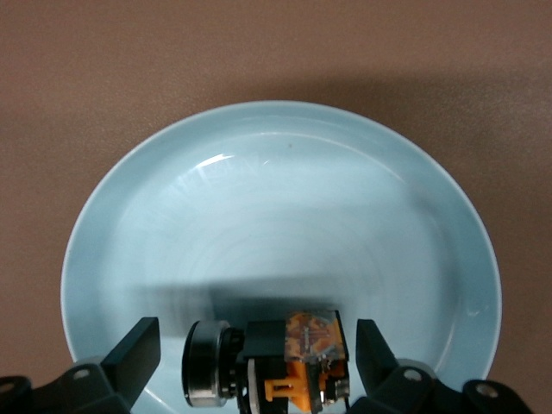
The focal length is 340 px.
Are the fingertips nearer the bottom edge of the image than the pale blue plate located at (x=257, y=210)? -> yes
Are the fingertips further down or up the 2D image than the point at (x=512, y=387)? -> up
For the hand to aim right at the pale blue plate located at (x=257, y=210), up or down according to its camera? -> up
